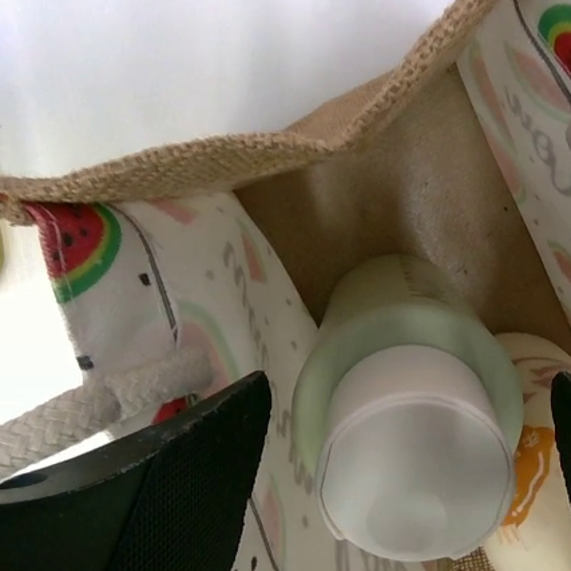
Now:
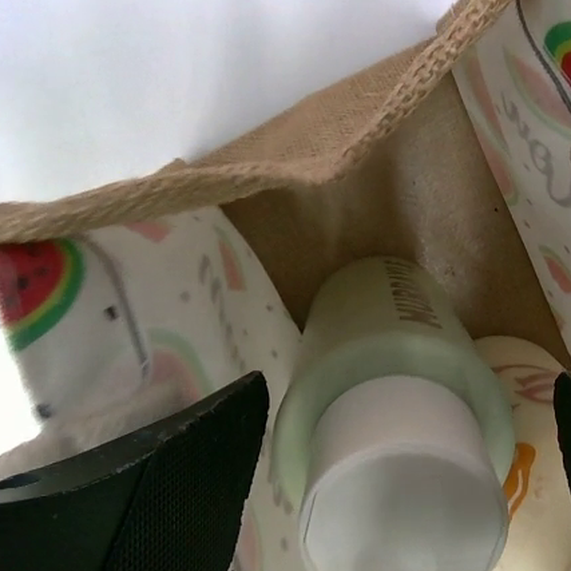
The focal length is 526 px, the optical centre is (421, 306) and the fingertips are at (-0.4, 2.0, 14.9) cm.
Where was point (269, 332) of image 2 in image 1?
[288, 324]
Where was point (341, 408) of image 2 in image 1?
[355, 377]
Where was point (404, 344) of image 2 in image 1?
[414, 316]
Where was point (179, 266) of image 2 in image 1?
[205, 247]
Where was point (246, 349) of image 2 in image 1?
[267, 336]
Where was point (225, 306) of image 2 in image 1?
[247, 292]
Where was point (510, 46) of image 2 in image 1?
[509, 38]
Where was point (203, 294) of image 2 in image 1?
[227, 276]
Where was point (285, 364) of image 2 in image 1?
[303, 352]
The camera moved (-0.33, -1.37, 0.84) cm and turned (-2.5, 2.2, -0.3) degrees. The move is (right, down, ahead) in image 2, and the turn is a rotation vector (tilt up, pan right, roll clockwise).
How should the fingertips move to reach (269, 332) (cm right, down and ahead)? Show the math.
Match in image 1: (288, 324)
Lens distortion: small
With the camera's turn undone = (288, 324) rotated by (2.5, -2.2, 0.3) degrees = (266, 300)
Parallax in y = 300 - 332 = -32 px
Pixels from centre = 300 - 306 = -6 px
Depth = (focal length * move down - pixels from centre * move ahead) / parallax = (526 * (-1.37) - (-6) * 0.84) / (-32) = (-720.62 - (-5.04)) / (-32) = -715.58 / (-32) = 22.4 cm
Right of the camera = (x - centre x) * depth / focal length = (269 - 421) * 22.4 / 526 = -6.5 cm
Down from the camera = (y - centre y) * depth / focal length = (332 - 306) * 22.4 / 526 = 1.1 cm
Offset = (right, down, depth) - fingertips = (-6.5, 1.1, 22.4) - (-0.4, 2.0, 14.9) = (-6.1, -0.9, 7.5) cm
If I closed now, would that point be between the fingertips? no
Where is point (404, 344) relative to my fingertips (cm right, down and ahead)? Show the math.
Match in image 1: (414, 316)
Lens distortion: small
With the camera's turn undone = (414, 316) rotated by (2.5, -2.2, 0.3) degrees = (394, 293)
Parallax in y = 293 - 344 = -51 px
Pixels from centre = 293 - 306 = -13 px
Depth = (focal length * move down - pixels from centre * move ahead) / parallax = (526 * (-1.37) - (-13) * 0.84) / (-51) = (-720.62 - (-10.92)) / (-51) = -709.7 / (-51) = 13.9 cm
Right of the camera = (x - centre x) * depth / focal length = (404 - 421) * 13.9 / 526 = -0.4 cm
Down from the camera = (y - centre y) * depth / focal length = (344 - 306) * 13.9 / 526 = 1.0 cm
Offset = (right, down, depth) - fingertips = (-0.4, 1.0, 13.9) - (-0.4, 2.0, 14.9) = (0.0, -1.0, -1.0) cm
If I closed now, would that point be between the fingertips? maybe
